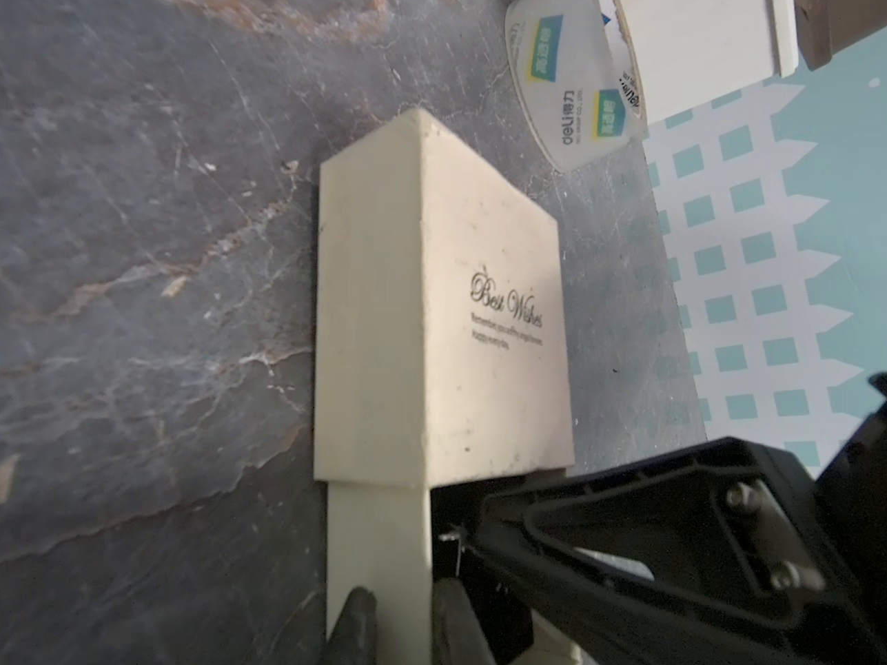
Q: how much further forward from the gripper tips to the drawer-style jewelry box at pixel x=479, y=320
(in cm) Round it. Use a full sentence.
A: The approach depth from the fingertips to the drawer-style jewelry box at pixel x=479, y=320 is about 5 cm.
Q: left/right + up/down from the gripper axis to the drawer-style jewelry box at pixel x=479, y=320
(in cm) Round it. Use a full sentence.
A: You point straight at the drawer-style jewelry box at pixel x=479, y=320 after moving 2 cm to the right and 4 cm up.
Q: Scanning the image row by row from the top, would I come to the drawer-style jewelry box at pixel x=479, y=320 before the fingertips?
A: Yes.
